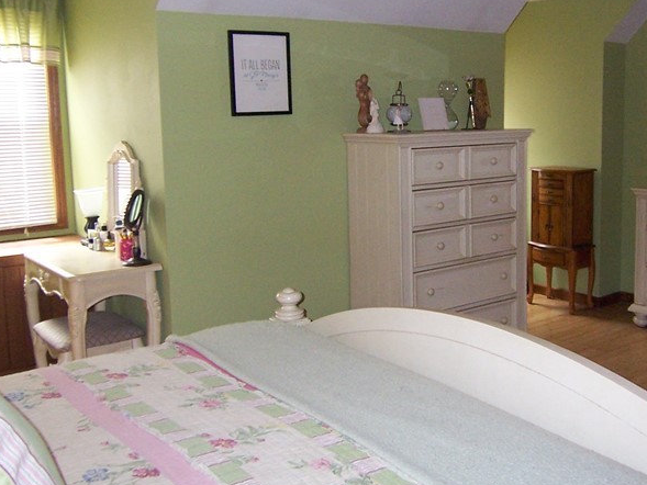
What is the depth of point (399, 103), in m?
3.983
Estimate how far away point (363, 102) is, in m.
3.904
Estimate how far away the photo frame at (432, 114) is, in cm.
420.1
